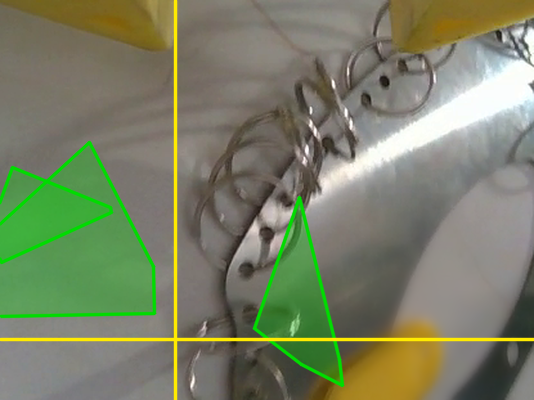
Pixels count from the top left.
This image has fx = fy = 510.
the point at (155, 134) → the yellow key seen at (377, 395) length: 8.5 centimeters
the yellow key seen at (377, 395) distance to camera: 12.8 centimeters
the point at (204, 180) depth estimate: 11.1 centimeters
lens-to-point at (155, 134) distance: 10.6 centimeters
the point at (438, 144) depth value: 15.5 centimeters
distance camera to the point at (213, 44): 11.4 centimeters
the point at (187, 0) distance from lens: 11.2 centimeters
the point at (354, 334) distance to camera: 13.1 centimeters
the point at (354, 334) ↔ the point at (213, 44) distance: 8.0 centimeters
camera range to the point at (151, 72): 10.6 centimeters
